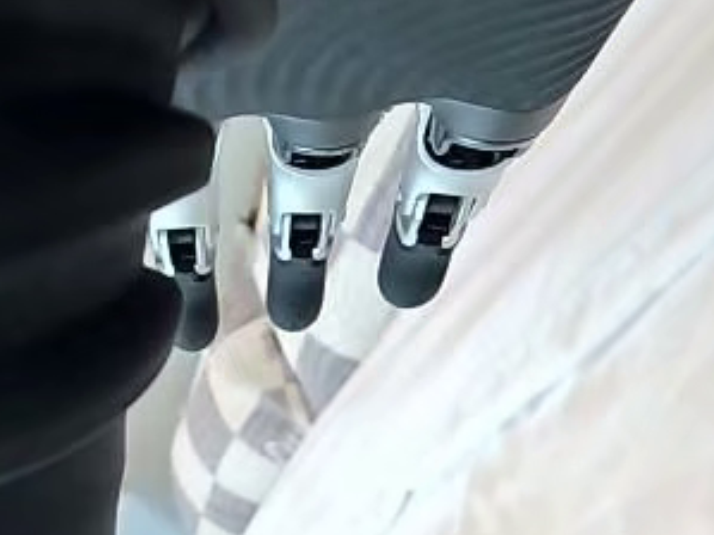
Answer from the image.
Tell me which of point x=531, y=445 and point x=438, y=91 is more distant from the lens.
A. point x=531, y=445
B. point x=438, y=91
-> A
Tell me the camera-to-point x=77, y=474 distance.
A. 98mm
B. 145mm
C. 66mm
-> C
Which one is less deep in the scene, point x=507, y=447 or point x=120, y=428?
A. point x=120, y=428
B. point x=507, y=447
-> A
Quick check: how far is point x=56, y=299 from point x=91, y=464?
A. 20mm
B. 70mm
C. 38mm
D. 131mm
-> A
